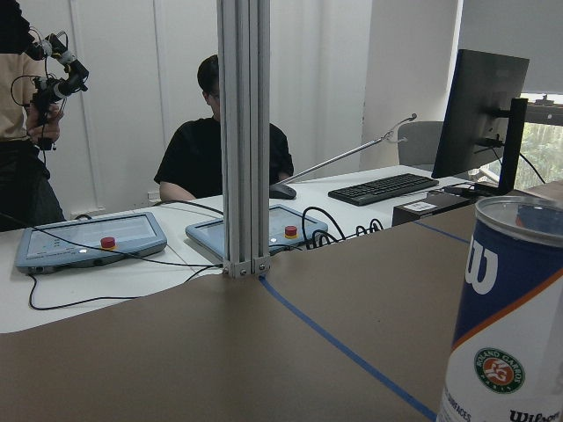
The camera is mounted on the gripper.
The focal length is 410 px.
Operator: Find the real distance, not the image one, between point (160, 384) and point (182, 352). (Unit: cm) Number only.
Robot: 4.8
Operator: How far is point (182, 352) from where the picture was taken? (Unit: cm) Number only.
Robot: 44.4
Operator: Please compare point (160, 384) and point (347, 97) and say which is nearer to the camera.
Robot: point (160, 384)
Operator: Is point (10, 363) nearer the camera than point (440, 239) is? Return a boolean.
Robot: true
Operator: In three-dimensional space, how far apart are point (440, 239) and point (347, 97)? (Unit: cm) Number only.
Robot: 184.8
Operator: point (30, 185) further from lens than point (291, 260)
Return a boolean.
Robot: true
